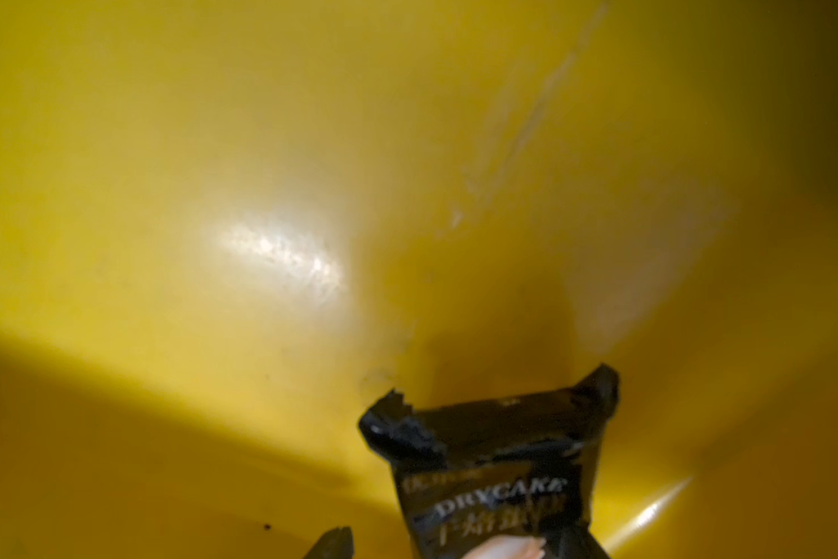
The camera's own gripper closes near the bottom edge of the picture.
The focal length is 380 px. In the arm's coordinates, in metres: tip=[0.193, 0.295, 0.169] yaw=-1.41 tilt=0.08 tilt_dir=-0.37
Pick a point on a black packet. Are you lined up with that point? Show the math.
Black packet: at (491, 557)
Going straight down, the gripper lands at: (460, 549)
Gap right in the picture ≈ 0.008 m
Gap up in the picture ≈ -0.002 m
Picture right, in the arm's axes = (cos(yaw), sin(yaw)) = (cos(-1.41), sin(-1.41)) = (0.160, -0.987)
Picture up, in the arm's axes = (-sin(yaw), cos(yaw)) = (0.987, 0.160)
Move = gap right · picture right + gap up · picture up = 0.008 · (0.160, -0.987) + (-0.002) · (0.987, 0.160) = (-0.001, -0.008) m
Goal = tip + move = (0.193, 0.295) + (-0.001, -0.008) = (0.192, 0.287) m
Length of the move = √((-0.001)² + (-0.008)²) = 0.008 m
Lined up (within 0.02 m)? 0.008 < 0.02, so yes
